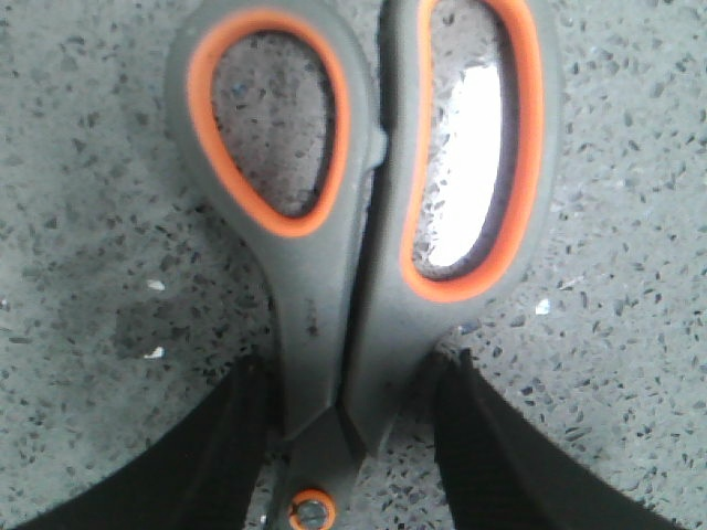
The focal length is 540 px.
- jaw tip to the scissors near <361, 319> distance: 0.7 in.
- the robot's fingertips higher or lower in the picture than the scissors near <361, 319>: Lower.
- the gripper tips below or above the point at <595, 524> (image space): Above.
